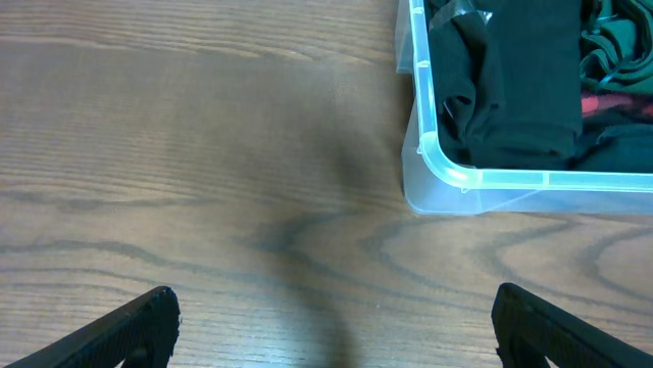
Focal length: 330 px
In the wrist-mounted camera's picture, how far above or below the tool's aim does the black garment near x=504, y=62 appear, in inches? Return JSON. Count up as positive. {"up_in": 1.8}
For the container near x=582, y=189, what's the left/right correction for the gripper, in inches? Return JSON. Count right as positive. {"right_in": 6.3}
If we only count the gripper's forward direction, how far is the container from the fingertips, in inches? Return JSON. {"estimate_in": 4.6}
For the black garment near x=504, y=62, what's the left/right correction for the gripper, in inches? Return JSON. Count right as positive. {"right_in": 5.0}
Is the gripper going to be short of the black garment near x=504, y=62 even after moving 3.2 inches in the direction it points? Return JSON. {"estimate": true}
